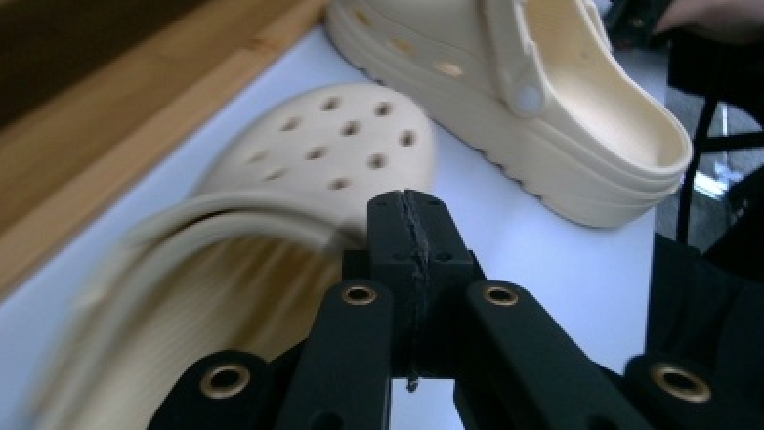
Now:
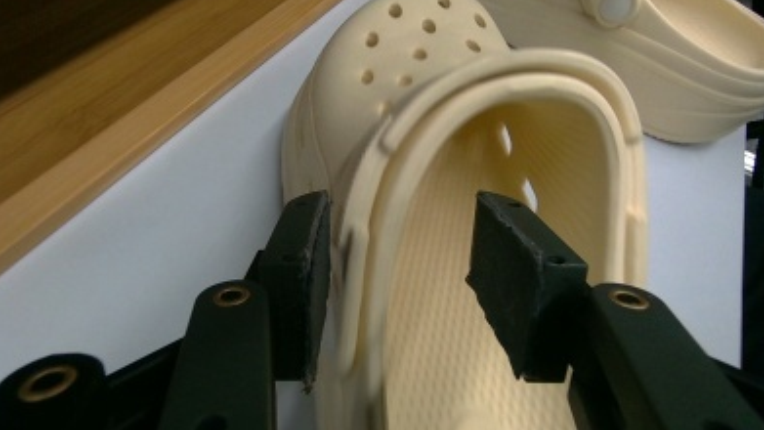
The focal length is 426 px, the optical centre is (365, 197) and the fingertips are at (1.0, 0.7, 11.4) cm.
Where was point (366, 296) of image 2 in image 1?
out of view
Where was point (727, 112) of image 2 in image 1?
[630, 203]
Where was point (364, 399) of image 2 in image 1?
out of view
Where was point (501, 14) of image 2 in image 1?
[422, 90]
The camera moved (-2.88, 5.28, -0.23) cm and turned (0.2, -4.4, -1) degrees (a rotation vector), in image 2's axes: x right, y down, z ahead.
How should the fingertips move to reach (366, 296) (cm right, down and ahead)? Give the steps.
Match in image 1: out of view, so can't triangulate
Estimated depth ≈ 9.4 cm
Right of the camera = (x - centre x) × depth / focal length = (366 - 365) × 9.4 / 426 = 0.0 cm
Down from the camera = (y - centre y) × depth / focal length = (296 - 197) × 9.4 / 426 = 2.2 cm
From the fingertips = (right, down, depth) - fingertips = (0.0, 2.2, 9.4) - (1.0, 0.7, 11.4) = (-1.0, 1.5, -2.0) cm
Would the fingertips close on that exact spot? yes
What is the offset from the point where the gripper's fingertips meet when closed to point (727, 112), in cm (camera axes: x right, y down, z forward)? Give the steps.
Match in image 1: (630, 203)
Lens distortion: small
Corrected for the turn = (630, 203) rotated by (-0.2, 4.4, 1) degrees = (678, 210)
Disparity in y = 210 - 112 = 98 px
Pixels from centre = 210 - 197 = 13 px
Depth = (focal length × move down - pixels from centre × move ahead) / disparity = (426 × 5.28 - 13 × (-0.23)) / 98 = (2249.28 - (-2.99)) / 98 = 2252.27 / 98 = 23.0 cm
Right of the camera ≈ 19.8 cm
Down from the camera ≈ -4.7 cm
From the fingertips = (right, down, depth) - fingertips = (19.8, -4.7, 23.0) - (1.0, 0.7, 11.4) = (18.8, -5.4, 11.6) cm
Would the fingertips close on that exact spot? no
